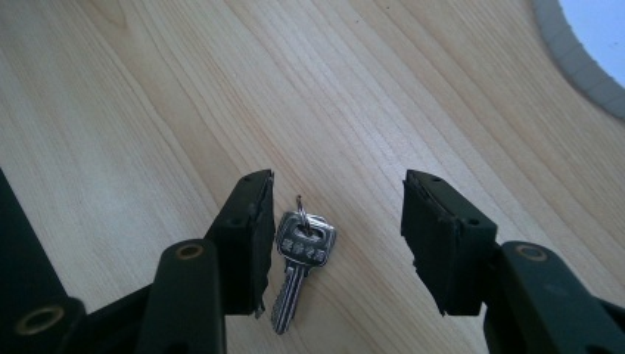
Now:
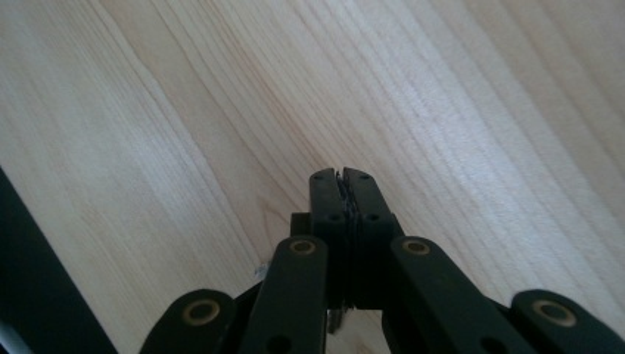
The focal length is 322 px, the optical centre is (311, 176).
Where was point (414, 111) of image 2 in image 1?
[382, 152]
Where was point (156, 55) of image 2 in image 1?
[173, 110]
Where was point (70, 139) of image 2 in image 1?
[90, 180]
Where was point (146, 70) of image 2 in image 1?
[163, 122]
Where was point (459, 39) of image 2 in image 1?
[412, 98]
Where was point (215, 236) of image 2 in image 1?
hidden
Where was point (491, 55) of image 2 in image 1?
[436, 109]
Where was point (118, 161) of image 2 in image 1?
[133, 198]
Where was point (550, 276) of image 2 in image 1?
hidden
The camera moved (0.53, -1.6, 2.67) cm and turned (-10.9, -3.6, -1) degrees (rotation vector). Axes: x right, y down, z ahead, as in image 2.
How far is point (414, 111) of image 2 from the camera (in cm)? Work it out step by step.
In image 1: (382, 152)
Lens distortion: small
Corrected for the turn = (382, 152) rotated by (10.9, 3.6, 1) degrees = (407, 89)
Disparity in y = 89 - 111 = -22 px
Pixels from centre = 89 - 176 = -87 px
Depth = (focal length * move down - pixels from centre * move ahead) / disparity = (322 * (-1.6) - (-87) * 2.67) / (-22) = (-515.2 - (-232.29)) / (-22) = -282.91 / (-22) = 12.9 cm
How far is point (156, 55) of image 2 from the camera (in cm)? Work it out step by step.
In image 1: (173, 110)
Lens distortion: small
Corrected for the turn = (173, 110) rotated by (10.9, 3.6, 1) degrees = (191, 43)
Disparity in x = 191 - 156 = 35 px
Pixels from centre = 191 - 311 = -120 px
Depth = (focal length * move right - pixels from centre * move ahead) / disparity = (322 * 0.53 - (-120) * 2.67) / 35 = (170.66 - (-320.4)) / 35 = 491.06 / 35 = 14.0 cm
